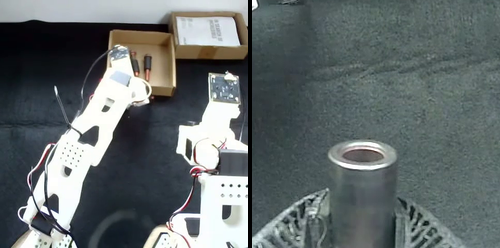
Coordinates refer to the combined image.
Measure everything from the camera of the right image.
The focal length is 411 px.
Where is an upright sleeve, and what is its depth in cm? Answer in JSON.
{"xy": [362, 175], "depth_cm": 10.6}
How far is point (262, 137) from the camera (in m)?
0.273
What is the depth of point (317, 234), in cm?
11.5
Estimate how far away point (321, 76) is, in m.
0.274
